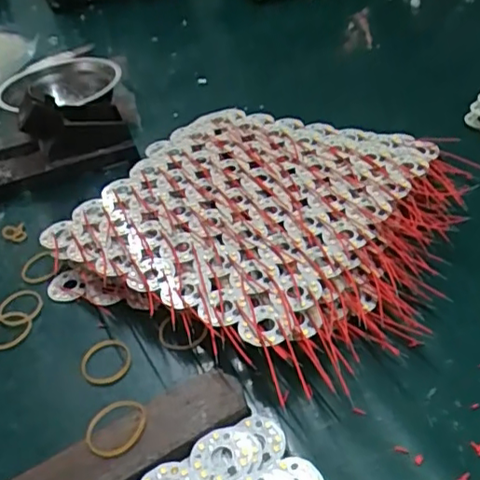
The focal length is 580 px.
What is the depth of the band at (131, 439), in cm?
30.4
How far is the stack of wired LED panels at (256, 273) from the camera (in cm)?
43.7
